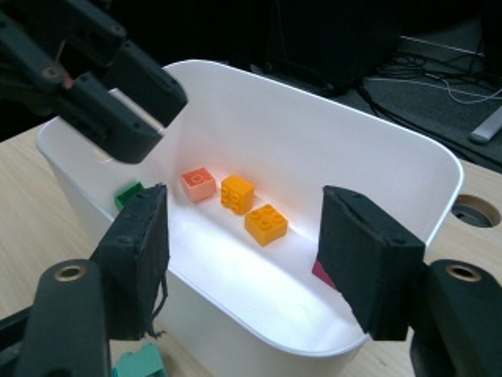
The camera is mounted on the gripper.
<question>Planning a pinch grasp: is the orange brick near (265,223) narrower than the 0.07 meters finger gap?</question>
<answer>yes</answer>
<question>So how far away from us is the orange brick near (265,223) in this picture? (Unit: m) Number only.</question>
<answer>0.337</answer>
